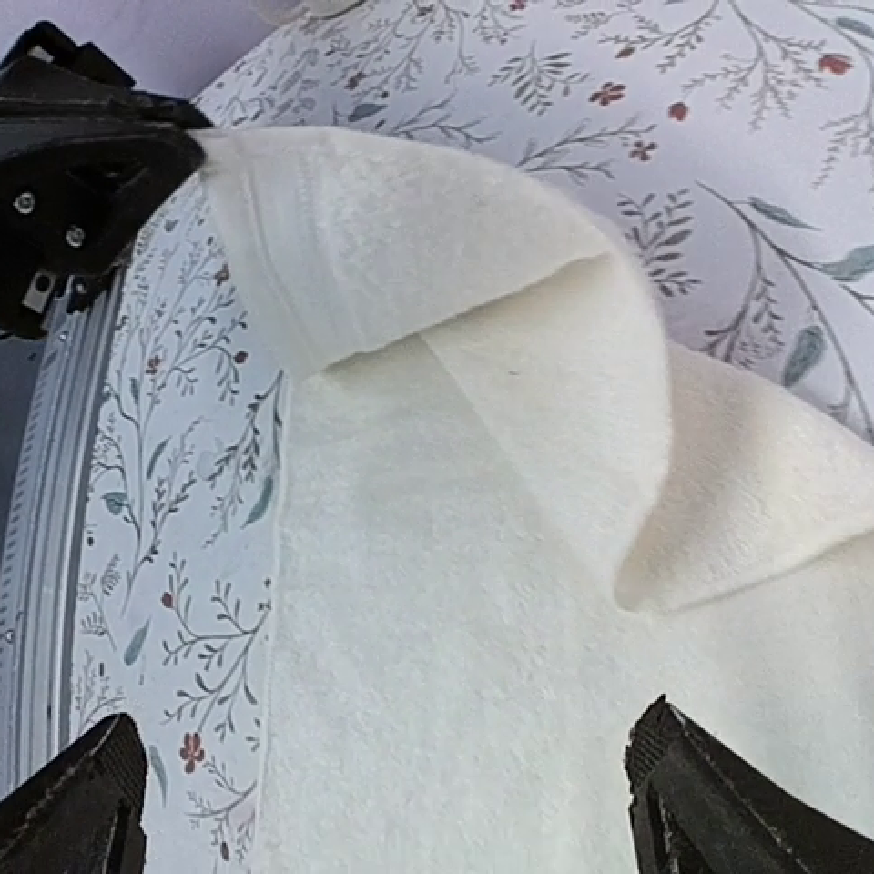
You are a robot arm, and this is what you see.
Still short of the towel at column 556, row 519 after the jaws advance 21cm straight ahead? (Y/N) N.
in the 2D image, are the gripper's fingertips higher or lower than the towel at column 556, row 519 The gripper's fingertips are lower in the 2D image.
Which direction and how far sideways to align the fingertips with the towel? Looks like 5.2cm right.
